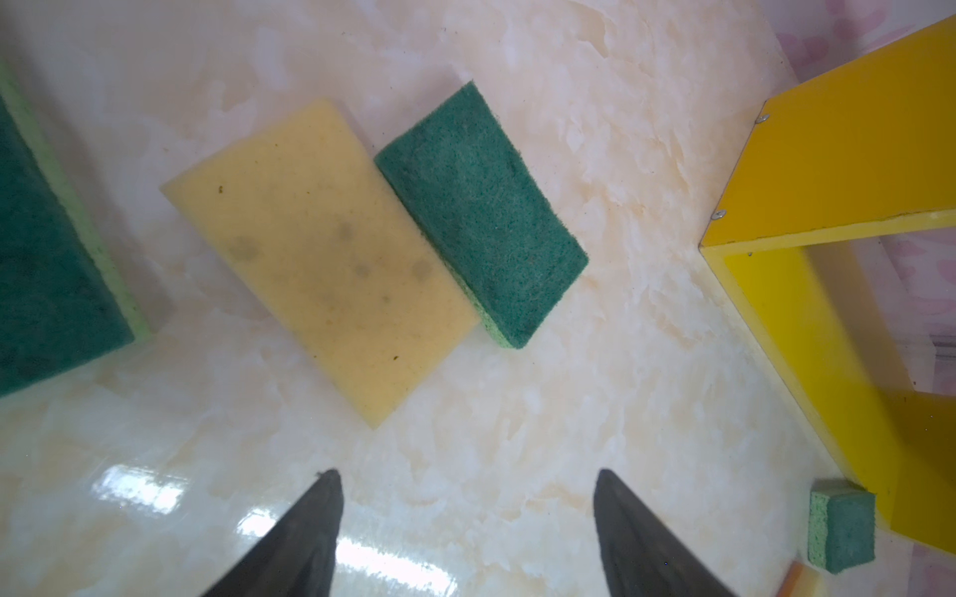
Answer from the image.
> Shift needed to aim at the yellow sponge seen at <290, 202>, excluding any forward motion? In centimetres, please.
6.7 to the left; 6.0 up
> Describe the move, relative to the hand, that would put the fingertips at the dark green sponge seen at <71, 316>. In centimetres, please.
12.2 to the left; 3.6 up; 3.1 forward
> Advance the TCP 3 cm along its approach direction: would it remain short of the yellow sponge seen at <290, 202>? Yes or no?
yes
